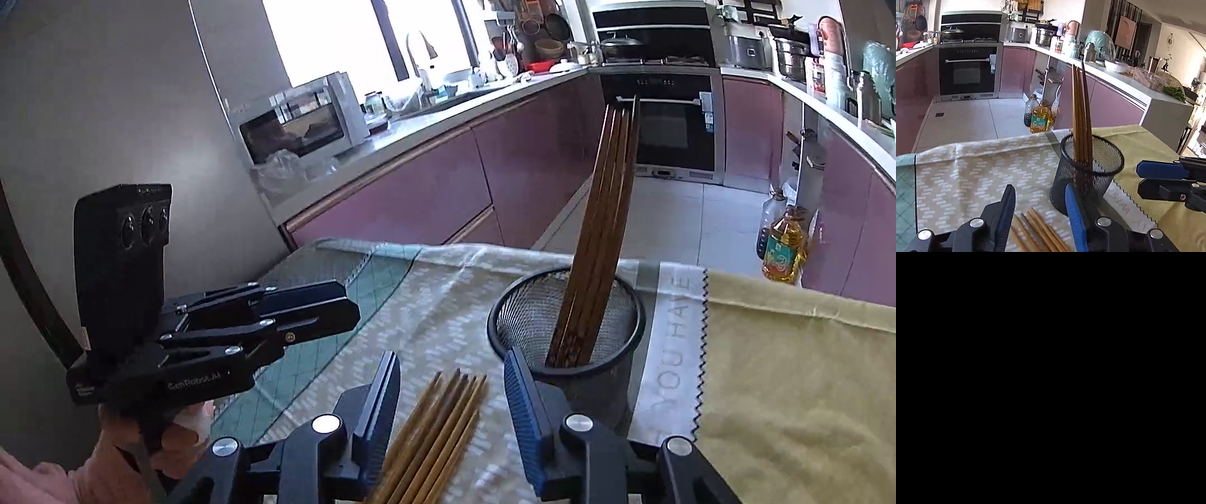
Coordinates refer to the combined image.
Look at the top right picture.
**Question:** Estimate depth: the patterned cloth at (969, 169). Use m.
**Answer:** Roughly 0.272 metres from the viewpoint.

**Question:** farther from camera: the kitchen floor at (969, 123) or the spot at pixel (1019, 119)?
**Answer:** The spot at pixel (1019, 119) is farther.

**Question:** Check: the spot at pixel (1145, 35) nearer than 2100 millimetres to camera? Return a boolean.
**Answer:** False

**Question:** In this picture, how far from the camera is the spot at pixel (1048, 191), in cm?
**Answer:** The camera is 27.8 centimetres from the spot at pixel (1048, 191).

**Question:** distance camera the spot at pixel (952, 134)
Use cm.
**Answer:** I'd estimate 155.1 centimetres.

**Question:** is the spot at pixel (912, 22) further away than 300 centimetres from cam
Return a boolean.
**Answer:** False

